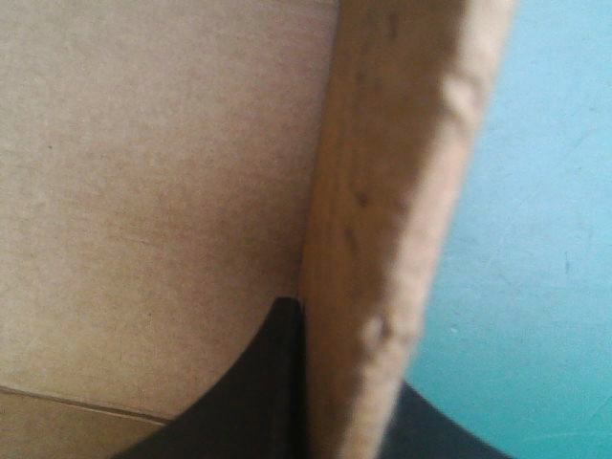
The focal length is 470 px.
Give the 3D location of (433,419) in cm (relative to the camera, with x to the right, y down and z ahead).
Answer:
(1.9, 3.1, 7.0)

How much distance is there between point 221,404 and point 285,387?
0.037ft

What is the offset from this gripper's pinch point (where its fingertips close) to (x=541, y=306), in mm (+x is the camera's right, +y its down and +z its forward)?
(86, 4, 53)

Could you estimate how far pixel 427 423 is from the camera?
0.225 ft

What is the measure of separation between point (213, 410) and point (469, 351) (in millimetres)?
136

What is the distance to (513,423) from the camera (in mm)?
186

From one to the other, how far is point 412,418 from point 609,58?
0.466 feet

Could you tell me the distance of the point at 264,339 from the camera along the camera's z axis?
9.5 cm

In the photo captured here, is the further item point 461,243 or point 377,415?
point 461,243

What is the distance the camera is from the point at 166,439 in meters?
0.06

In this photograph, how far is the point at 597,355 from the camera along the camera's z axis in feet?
0.58

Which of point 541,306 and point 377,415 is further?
point 541,306

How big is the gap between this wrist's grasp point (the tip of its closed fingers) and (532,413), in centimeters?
11.6

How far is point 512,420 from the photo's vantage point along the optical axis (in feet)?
0.61

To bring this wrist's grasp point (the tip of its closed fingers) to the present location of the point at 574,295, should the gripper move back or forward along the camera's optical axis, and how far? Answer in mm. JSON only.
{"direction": "forward", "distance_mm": 51}

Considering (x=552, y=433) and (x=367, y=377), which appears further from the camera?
(x=552, y=433)

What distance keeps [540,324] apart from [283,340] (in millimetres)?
124

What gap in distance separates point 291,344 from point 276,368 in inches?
0.40

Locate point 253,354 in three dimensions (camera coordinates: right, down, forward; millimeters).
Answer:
(-10, 28, 90)

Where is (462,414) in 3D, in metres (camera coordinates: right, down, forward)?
(0.061, 0.081, 0.186)

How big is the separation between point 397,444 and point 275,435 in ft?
0.05

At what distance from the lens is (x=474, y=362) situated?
0.18 m

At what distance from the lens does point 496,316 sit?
17.7cm

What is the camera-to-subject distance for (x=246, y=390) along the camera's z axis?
0.253 ft
